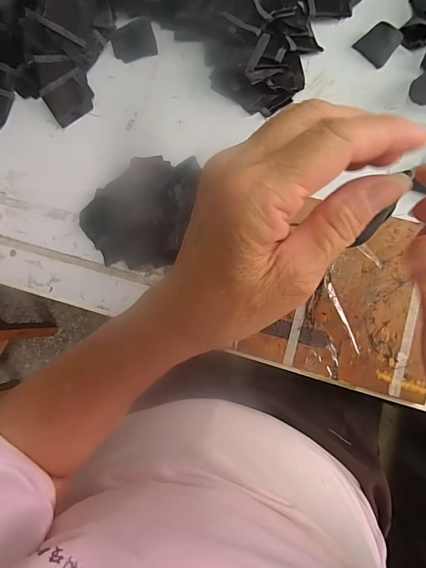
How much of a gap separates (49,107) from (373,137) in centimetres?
40.8

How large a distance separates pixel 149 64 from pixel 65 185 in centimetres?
18.3

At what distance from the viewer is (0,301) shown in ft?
3.81

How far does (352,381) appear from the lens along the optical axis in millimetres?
359

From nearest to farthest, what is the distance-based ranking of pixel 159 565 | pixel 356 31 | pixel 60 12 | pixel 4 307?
1. pixel 159 565
2. pixel 60 12
3. pixel 356 31
4. pixel 4 307

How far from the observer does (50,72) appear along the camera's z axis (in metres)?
0.38

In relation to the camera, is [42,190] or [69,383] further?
[42,190]

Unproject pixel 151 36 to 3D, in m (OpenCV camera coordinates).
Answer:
(-0.076, -0.307, 0.408)

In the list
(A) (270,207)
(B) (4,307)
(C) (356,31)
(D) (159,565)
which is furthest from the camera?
(B) (4,307)

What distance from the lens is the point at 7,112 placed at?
0.41m

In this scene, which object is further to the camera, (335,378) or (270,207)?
(335,378)

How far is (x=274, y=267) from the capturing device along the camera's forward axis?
0.431 ft

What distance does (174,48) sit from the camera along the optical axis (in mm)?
409

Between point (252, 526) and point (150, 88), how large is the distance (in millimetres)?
443

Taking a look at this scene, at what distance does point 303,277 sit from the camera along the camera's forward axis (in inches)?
5.16

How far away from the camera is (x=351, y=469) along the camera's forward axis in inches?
15.20

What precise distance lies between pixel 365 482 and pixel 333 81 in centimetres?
44.4

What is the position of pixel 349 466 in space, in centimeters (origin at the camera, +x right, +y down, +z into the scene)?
(14.4, 19.2, 38.7)

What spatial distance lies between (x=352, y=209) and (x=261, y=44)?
33.7 cm

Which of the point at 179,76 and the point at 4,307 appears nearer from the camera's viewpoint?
the point at 179,76

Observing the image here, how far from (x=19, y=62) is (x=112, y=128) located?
0.459 ft

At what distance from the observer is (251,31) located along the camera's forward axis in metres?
0.37

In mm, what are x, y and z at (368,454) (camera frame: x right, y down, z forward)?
(166, 182, 394)
